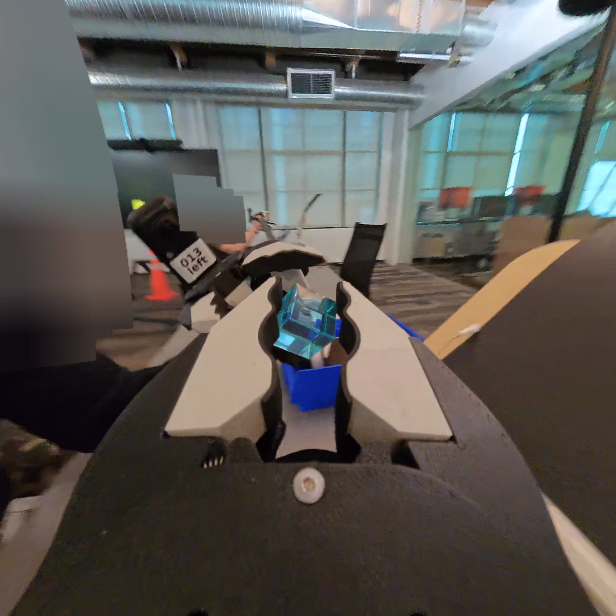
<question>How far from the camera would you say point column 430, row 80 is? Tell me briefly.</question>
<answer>Approximately 3.88 m.</answer>
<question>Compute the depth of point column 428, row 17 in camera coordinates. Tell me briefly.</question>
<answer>The depth is 2.61 m.</answer>
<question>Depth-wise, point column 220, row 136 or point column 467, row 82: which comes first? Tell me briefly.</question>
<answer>That would be point column 467, row 82.</answer>
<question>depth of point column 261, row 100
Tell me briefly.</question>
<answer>Maybe 3.94 m.</answer>
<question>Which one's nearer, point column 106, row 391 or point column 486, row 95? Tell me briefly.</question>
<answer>Point column 106, row 391 is nearer the lens.</answer>
